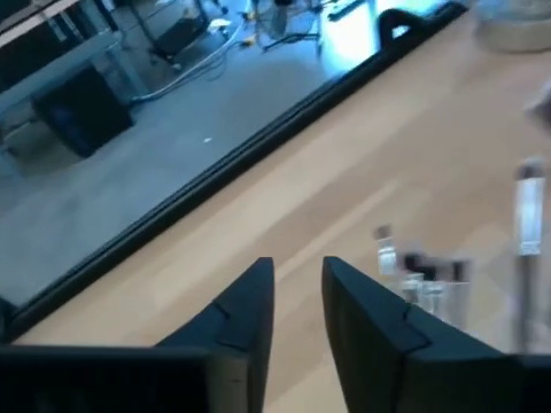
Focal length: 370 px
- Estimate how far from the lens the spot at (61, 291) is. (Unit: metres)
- Roughly 0.41m.
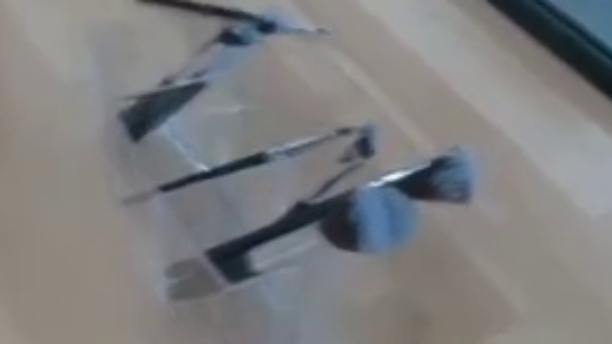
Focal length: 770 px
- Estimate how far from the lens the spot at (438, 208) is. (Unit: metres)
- Roughly 0.47m.
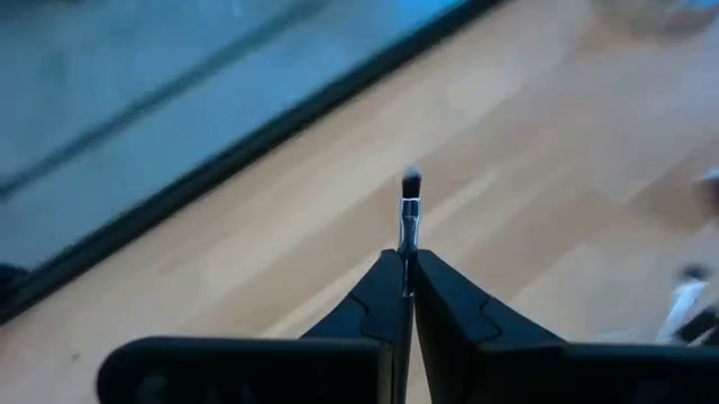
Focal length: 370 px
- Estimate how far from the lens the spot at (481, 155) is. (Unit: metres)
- Roughly 0.32m.
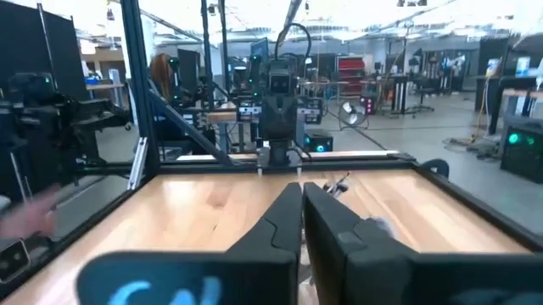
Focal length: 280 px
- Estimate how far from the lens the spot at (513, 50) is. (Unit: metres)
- Roughly 3.23m.
